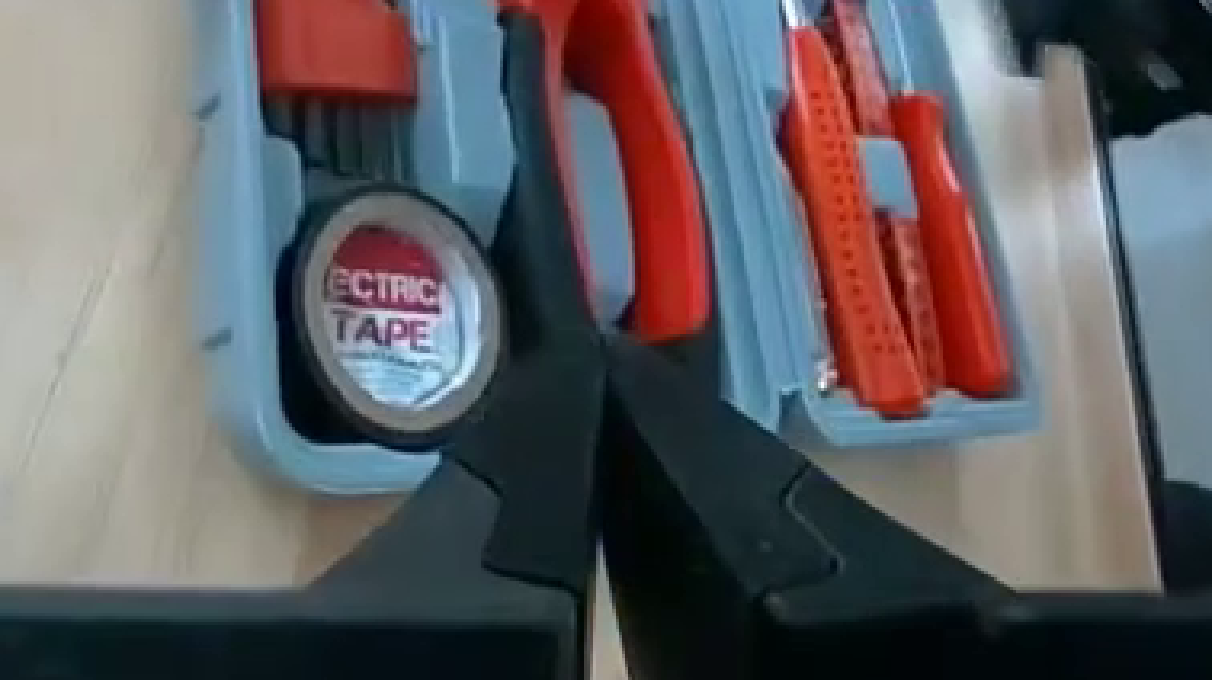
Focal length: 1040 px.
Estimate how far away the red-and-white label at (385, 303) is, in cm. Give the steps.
Real size ~ 3.1 cm
Edges: (356, 229), (426, 404)
Size in pixels = sqrt((426 - 356)**2 + (404 - 229)**2) = 188 px
Depth = focal length * real size / size in pixels = 1040 * 3.1 / 188 = 17.1 cm
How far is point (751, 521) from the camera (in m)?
0.066
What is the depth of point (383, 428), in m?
0.163
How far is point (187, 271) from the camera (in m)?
0.171
